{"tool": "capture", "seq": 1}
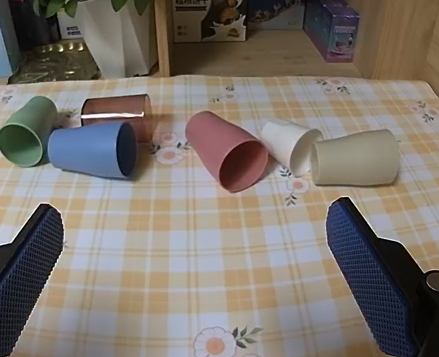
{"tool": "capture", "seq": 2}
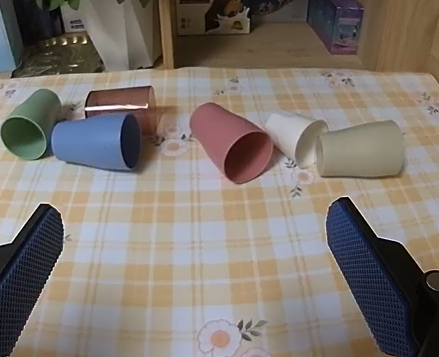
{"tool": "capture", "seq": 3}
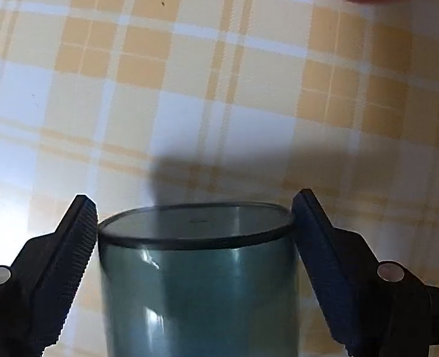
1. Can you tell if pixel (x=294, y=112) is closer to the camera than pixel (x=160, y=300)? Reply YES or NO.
NO
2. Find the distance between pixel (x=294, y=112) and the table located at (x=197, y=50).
approximately 4.7 centimetres
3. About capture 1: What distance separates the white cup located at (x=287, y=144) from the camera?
approximately 44.8 centimetres
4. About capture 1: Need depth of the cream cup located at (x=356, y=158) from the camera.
approximately 43.0 centimetres
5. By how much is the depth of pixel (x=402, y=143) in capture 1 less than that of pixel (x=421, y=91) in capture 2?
8.8 centimetres
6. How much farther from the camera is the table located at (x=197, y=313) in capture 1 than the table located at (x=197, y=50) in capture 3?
20.0 centimetres
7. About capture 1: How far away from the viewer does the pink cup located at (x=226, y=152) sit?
approximately 41.4 centimetres
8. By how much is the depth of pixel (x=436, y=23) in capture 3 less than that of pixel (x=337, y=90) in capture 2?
47.4 centimetres
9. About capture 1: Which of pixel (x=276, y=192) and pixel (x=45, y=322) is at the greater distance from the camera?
pixel (x=276, y=192)
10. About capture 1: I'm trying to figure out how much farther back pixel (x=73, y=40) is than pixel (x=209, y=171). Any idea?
approximately 38.8 centimetres
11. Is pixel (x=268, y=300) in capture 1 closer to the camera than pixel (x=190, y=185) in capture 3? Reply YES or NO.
NO
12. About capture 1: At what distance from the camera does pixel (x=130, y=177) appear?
approximately 47.3 centimetres
